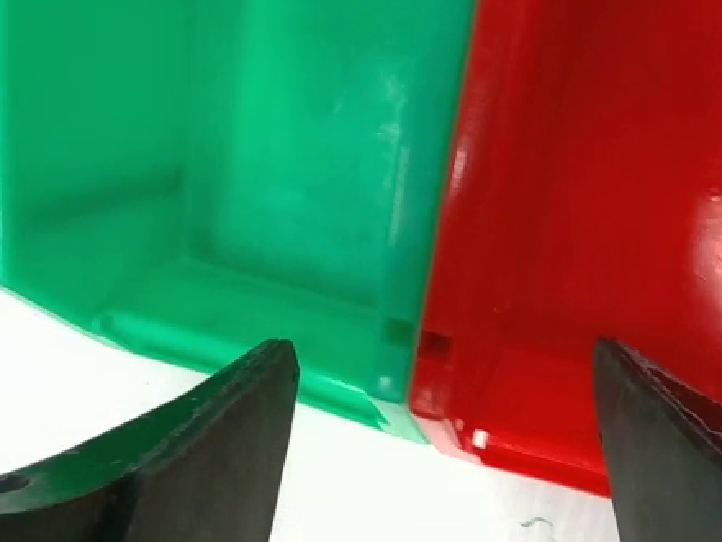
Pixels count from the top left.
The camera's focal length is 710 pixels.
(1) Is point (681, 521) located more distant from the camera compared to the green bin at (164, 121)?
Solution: No
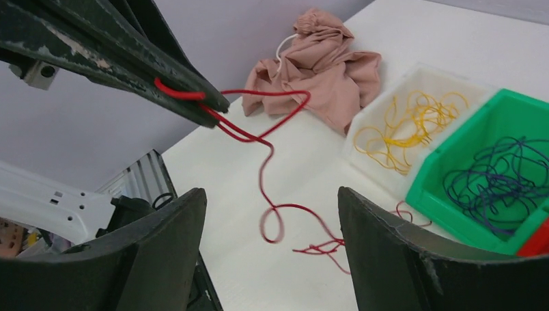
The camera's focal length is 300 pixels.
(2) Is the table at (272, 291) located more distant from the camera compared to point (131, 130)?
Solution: No
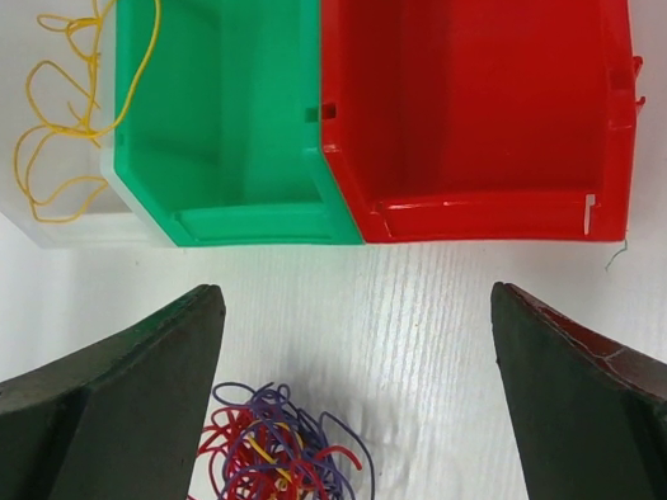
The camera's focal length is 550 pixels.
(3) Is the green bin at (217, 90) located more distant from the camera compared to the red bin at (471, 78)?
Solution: Yes
